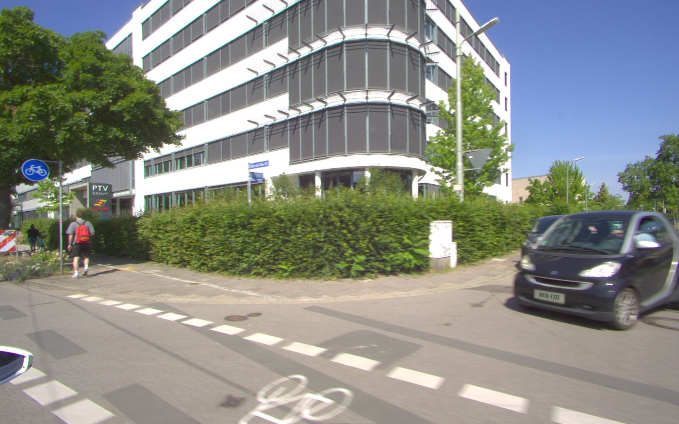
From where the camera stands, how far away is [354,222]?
28.3 feet

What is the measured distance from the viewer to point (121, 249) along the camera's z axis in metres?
15.2

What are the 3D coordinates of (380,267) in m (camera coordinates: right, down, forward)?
(1.05, 1.21, 8.91)

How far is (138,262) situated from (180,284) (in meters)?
5.87

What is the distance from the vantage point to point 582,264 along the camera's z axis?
15.8 feet

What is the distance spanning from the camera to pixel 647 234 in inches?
206

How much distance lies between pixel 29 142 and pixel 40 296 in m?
6.27

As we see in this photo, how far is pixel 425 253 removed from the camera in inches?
354

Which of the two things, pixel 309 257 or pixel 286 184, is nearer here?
pixel 309 257

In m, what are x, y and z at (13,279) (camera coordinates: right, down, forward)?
(-9.32, 1.69, 9.92)

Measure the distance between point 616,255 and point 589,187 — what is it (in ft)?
233

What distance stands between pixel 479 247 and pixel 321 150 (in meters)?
9.88

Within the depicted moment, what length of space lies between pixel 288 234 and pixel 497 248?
317 inches

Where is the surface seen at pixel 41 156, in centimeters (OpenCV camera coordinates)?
(-1012, -203, 1177)

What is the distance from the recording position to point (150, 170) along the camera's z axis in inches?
1366

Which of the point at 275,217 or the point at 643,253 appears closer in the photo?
the point at 643,253

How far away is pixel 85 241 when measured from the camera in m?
9.86

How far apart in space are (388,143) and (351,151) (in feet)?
6.10

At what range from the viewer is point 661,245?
464 centimetres

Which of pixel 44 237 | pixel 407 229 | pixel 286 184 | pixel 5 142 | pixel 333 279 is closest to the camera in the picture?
pixel 333 279

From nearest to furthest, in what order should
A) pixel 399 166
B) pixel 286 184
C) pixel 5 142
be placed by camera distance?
pixel 5 142, pixel 286 184, pixel 399 166

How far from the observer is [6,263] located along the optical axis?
11200mm

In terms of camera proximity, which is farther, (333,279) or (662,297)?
(333,279)
